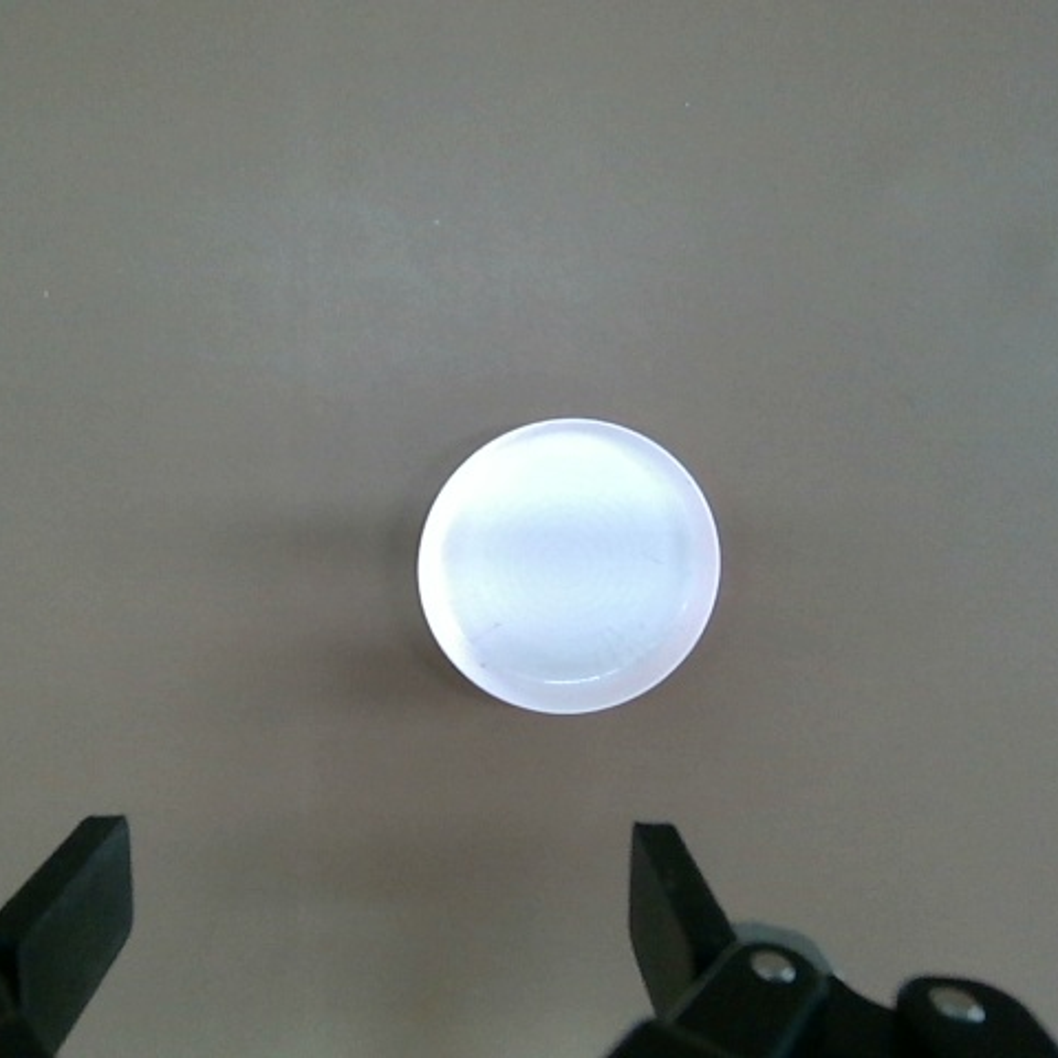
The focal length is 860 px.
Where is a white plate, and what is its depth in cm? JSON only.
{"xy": [567, 545], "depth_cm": 53.7}
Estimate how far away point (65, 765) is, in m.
0.57
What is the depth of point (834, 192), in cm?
50.7
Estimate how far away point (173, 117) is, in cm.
50.0
